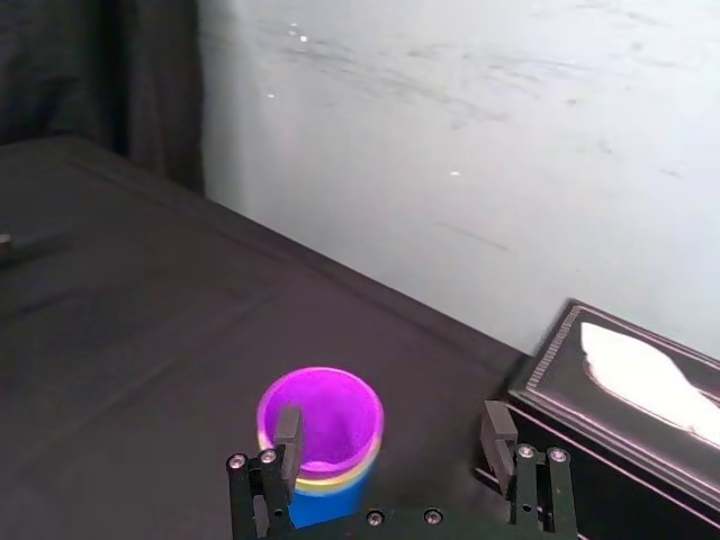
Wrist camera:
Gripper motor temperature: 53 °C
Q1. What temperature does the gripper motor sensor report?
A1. 53 °C

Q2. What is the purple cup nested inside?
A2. Other cups, in yellow and blue

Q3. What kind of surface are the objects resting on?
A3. They are resting on a surface covered with dark cloth.

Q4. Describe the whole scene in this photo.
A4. A stack of colourful cups stands on a dark cloth-covered surface, with a dark box with light trim to the right. A pale, scuffed wall rises behind them, and dark fabric hangs at the upper left. Black gripper fingers reach in from the bottom edge.

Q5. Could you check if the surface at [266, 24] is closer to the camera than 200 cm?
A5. Yes

